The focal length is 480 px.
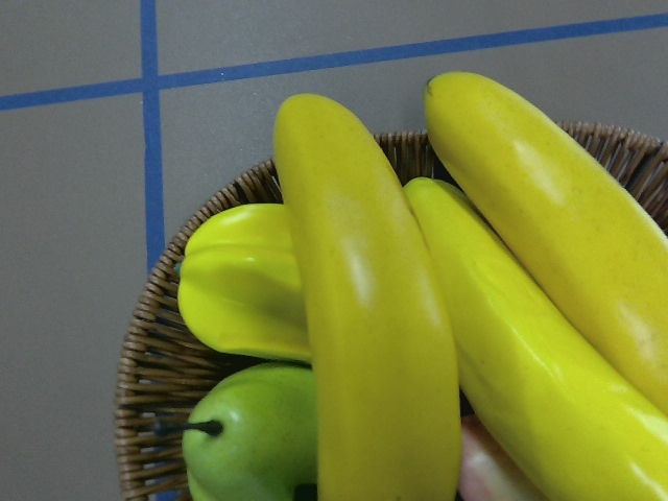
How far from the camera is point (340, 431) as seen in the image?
0.12 metres

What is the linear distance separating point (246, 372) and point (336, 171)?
8.8 cm

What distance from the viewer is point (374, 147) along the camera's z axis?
0.16 meters

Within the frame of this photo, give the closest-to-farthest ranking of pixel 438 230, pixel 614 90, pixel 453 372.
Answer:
pixel 453 372
pixel 438 230
pixel 614 90

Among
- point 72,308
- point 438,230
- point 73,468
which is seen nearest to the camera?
point 438,230

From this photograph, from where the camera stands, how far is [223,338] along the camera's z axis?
7.43 inches

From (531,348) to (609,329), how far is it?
27 mm

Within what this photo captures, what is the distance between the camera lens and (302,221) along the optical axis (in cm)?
14.2

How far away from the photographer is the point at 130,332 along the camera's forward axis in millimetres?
208

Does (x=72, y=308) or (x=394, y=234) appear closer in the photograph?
(x=394, y=234)

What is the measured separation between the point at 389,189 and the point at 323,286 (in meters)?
0.04

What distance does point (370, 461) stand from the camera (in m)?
0.12

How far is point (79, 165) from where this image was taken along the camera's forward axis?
0.28m

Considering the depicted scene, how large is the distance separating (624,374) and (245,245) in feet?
0.44

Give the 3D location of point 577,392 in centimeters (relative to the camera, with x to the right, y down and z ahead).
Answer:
(6.8, 4.0, 13.5)

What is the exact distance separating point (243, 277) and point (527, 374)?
0.10 m

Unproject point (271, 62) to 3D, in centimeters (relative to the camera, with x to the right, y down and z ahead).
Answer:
(-3.9, -11.6, 29.9)

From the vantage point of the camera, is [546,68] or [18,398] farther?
[546,68]

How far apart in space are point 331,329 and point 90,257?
0.626 feet

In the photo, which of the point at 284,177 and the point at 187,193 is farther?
the point at 187,193

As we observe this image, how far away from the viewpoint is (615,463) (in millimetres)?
125

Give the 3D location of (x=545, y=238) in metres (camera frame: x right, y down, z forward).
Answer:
(0.071, -0.003, 0.162)

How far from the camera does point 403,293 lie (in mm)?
126
